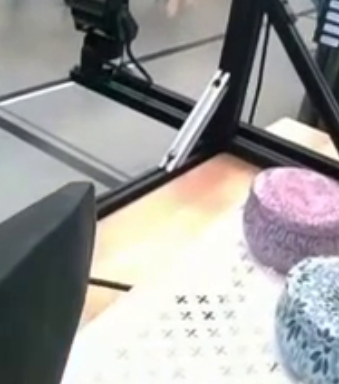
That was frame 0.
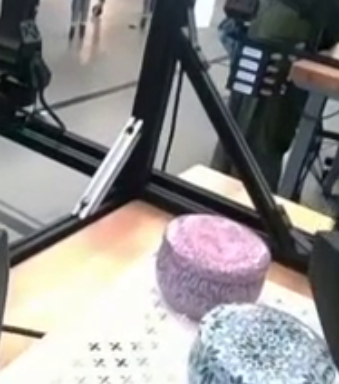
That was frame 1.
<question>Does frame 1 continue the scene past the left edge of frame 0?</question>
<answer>no</answer>
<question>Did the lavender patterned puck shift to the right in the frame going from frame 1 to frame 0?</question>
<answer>yes</answer>
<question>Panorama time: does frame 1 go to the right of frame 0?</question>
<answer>yes</answer>
